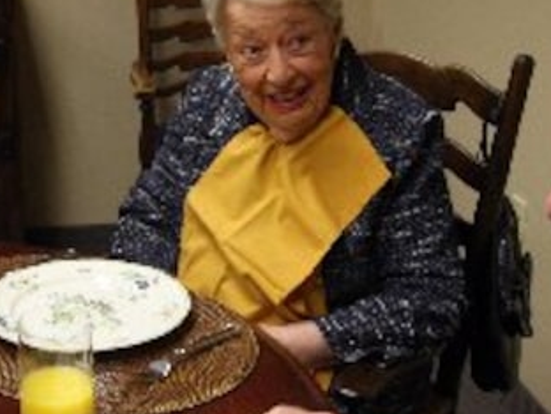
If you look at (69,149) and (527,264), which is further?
(69,149)

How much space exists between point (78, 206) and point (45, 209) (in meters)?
0.12

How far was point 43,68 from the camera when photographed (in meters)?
3.82

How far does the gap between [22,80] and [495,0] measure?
1.58 meters

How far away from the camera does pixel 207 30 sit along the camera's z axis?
3.63 m

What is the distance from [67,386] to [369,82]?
91 centimetres

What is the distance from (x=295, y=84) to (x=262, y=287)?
0.34m

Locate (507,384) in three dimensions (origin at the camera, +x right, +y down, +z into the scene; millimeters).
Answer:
(418, 321, 2094)

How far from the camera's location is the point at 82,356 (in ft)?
4.31

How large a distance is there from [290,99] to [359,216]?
8.8 inches

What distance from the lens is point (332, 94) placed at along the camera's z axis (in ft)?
6.48

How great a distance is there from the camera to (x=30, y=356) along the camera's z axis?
1.31 metres

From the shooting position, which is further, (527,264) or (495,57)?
(495,57)

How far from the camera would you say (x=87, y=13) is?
379cm

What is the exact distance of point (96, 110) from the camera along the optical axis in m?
3.92

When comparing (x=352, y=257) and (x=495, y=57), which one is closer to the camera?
(x=352, y=257)

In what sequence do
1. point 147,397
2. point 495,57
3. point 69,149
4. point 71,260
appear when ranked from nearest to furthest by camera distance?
point 147,397 → point 71,260 → point 495,57 → point 69,149

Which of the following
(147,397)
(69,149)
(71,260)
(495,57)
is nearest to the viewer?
(147,397)

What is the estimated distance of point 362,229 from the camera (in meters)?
1.93

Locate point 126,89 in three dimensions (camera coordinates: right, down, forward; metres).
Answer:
(-0.51, -0.39, 3.92)

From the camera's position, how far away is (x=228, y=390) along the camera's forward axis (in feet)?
4.73

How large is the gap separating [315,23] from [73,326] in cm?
64

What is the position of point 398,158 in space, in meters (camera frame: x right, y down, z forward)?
(0.20, -0.08, 1.92)
